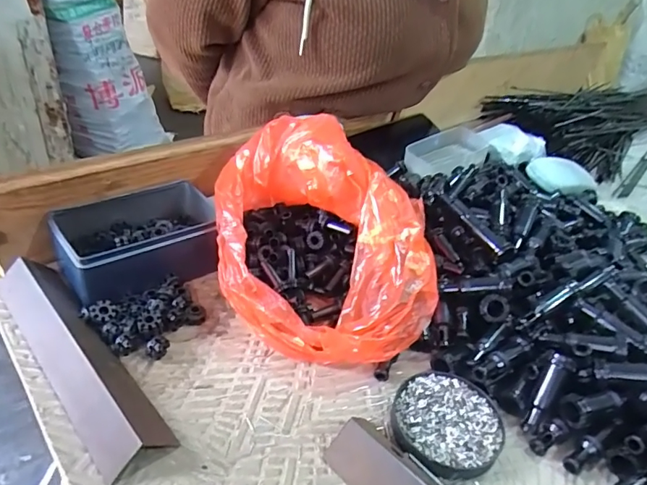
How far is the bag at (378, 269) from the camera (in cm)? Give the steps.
Endpoints: (326, 113), (326, 365)
Actual size ≈ 23.2 cm
Size in pixels = 365 - 113 = 252 px
Focal length ≈ 480 px
Depth = focal length · actual size / size in pixels = 480 · 23.2 / 252 = 44.2 cm
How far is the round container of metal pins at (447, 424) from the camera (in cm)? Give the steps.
Endpoints: (390, 424), (503, 424)
Actual size ≈ 8.6 cm
Size in pixels = 503 - 390 = 113 px
Depth = focal length · actual size / size in pixels = 480 · 8.6 / 113 = 36.5 cm
